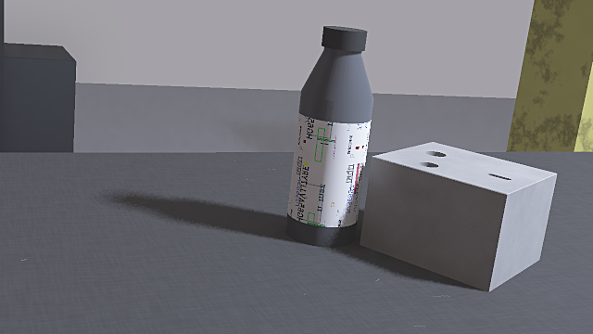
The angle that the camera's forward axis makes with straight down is 75°.
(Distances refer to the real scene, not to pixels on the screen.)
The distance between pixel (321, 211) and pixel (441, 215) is 0.081 m.
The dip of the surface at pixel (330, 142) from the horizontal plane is 90°.
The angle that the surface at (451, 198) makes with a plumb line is 0°.
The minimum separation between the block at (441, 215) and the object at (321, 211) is 0.006 m.
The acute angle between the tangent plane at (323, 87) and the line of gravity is 23°.
